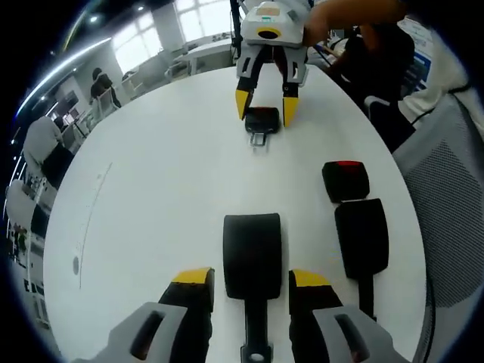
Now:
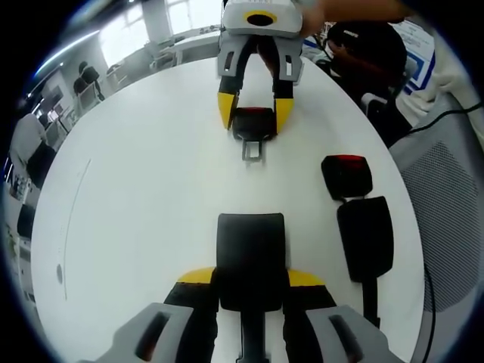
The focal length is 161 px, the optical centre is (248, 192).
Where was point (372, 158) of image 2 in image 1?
[376, 161]
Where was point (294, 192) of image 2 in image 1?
[299, 193]
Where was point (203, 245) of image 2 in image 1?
[216, 238]
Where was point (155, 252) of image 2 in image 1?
[172, 244]
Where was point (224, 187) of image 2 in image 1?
[237, 188]
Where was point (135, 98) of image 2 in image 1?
[154, 106]
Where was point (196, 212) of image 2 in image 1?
[211, 209]
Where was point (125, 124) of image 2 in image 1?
[145, 130]
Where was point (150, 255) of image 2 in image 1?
[167, 247]
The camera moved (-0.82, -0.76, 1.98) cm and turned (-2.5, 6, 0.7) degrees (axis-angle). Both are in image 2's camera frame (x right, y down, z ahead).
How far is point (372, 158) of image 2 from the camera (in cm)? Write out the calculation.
In image 1: (376, 161)
Lens distortion: too large to triangulate
Depth ≈ 18.3 cm
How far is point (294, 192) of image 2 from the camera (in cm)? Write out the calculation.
In image 1: (299, 193)
Lens distortion: small
Corrected for the turn = (299, 193) rotated by (2.5, -6, -0.7) degrees = (281, 186)
Shift in x = 281 - 294 = -13 px
Pixels from centre = 281 - 248 = 33 px
Depth = (focal length · move right - pixels from centre · move ahead) / shift = (161 · (-0.82) - 33 · 1.98) / (-13) = (-132.02 - 65.34) / (-13) = -197.36 / (-13) = 15.2 cm
